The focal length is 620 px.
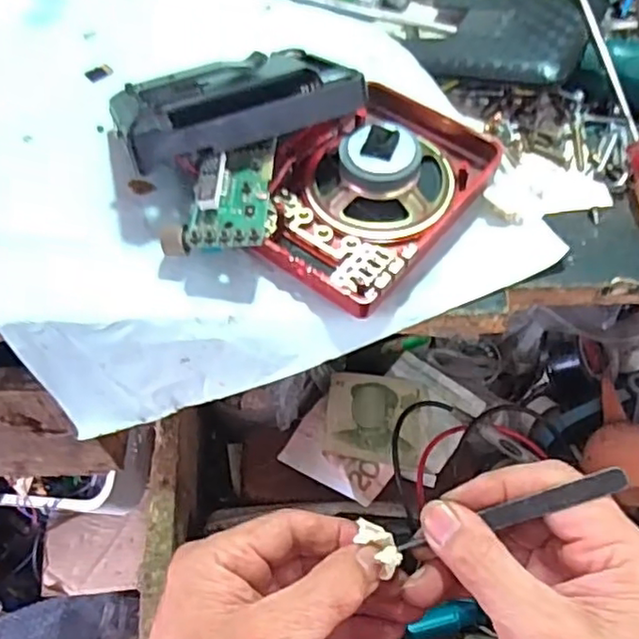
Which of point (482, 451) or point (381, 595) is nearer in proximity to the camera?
point (381, 595)

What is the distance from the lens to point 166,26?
0.40 meters

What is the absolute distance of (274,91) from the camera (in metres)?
0.30

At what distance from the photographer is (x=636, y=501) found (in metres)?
0.37

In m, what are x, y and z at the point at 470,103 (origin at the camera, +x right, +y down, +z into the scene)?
(0.086, -0.123, 0.363)

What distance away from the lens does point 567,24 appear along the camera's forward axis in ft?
1.14

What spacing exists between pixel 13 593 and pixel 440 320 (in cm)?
91.6

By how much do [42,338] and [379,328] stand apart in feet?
0.51

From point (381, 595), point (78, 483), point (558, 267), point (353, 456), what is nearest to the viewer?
point (381, 595)

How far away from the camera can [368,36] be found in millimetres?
383

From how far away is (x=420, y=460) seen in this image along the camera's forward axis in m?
0.38

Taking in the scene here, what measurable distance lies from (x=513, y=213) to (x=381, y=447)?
0.529 ft

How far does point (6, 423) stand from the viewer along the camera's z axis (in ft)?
1.21

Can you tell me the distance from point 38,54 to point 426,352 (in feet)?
1.01

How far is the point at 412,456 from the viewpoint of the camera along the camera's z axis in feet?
1.25

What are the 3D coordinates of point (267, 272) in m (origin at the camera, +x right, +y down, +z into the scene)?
(-0.024, -0.022, 0.292)

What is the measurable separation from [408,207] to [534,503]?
145 millimetres

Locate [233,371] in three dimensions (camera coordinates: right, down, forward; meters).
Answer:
(-0.040, 0.024, 0.287)

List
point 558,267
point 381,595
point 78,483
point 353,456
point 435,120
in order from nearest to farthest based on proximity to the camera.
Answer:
point 381,595 → point 558,267 → point 435,120 → point 353,456 → point 78,483

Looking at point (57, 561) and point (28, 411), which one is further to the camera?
point (57, 561)

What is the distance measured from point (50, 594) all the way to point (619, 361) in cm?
76.6

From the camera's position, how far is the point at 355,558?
0.26 metres

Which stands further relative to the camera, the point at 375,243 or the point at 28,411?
the point at 28,411
